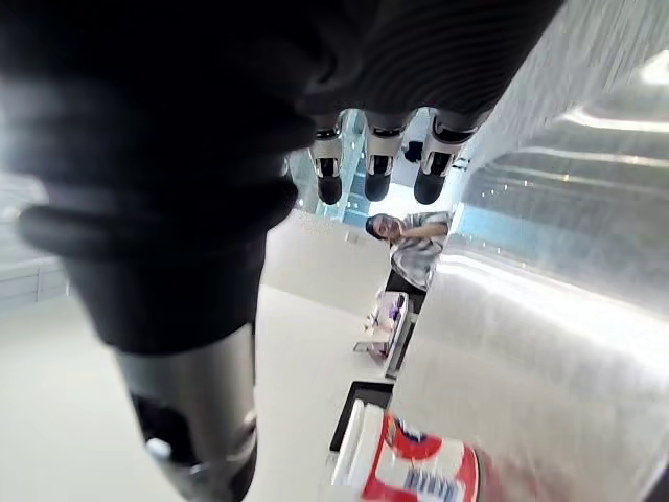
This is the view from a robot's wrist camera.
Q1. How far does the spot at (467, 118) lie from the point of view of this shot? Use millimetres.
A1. 111 mm

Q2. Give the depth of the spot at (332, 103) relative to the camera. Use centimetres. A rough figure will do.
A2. 9 cm

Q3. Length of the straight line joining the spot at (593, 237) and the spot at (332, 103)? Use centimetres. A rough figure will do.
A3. 22 cm

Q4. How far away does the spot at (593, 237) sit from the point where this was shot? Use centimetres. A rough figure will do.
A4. 22 cm

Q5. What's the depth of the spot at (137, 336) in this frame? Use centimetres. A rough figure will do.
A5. 6 cm

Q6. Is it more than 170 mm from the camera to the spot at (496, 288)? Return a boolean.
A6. true

